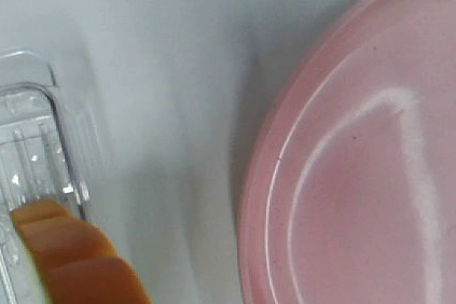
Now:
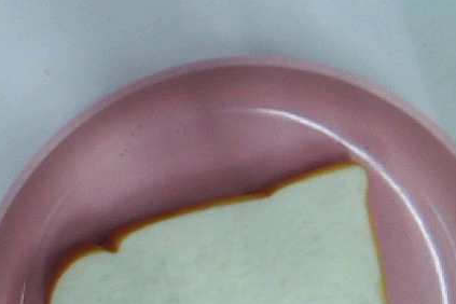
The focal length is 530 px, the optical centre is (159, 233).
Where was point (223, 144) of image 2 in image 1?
out of view
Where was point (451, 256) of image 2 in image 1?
out of view
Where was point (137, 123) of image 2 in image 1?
out of view
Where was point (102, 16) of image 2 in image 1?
out of view
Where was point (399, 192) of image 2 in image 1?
out of view
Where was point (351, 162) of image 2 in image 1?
out of view
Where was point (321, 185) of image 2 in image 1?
out of view
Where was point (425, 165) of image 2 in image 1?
out of view
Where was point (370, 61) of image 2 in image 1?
out of view
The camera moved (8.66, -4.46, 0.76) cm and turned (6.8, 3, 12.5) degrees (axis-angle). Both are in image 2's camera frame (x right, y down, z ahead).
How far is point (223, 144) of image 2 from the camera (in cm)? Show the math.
In image 1: out of view, so can't triangulate
Depth by eye ≈ 21.1 cm
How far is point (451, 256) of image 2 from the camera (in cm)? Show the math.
In image 1: out of view, so can't triangulate
Depth by eye ≈ 21.3 cm
